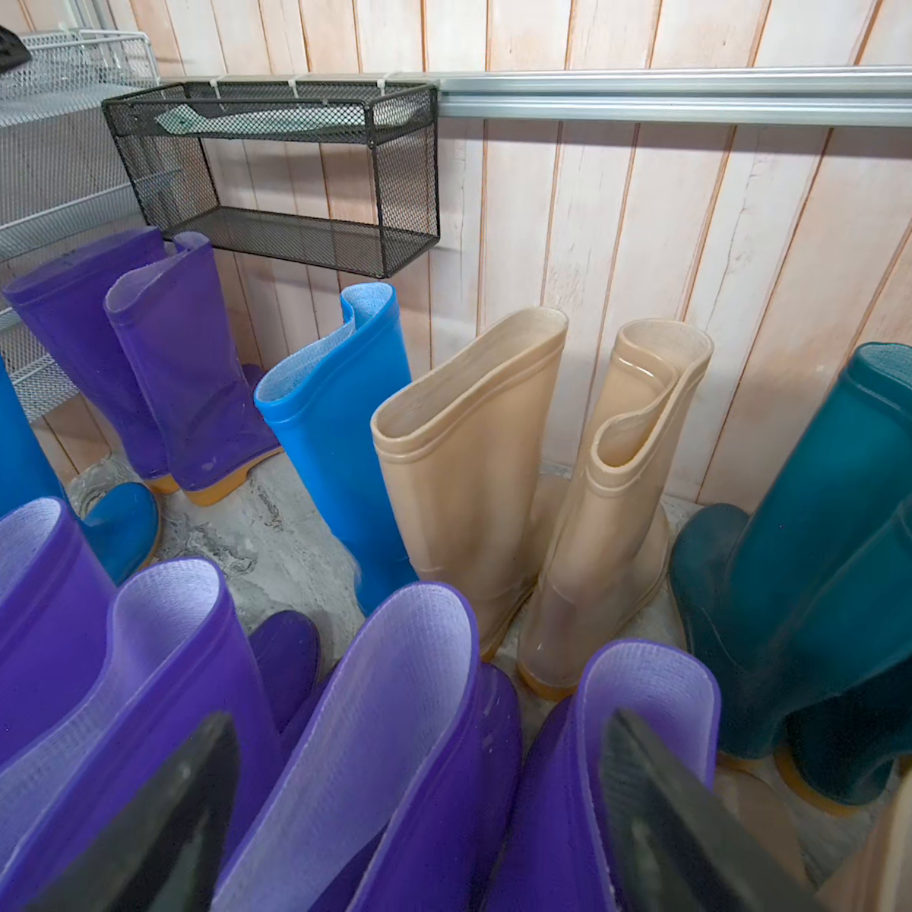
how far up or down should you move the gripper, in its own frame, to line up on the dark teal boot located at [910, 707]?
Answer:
down 5.9 in
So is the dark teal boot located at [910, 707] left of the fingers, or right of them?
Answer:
right
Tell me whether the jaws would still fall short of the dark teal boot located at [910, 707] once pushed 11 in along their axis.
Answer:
no
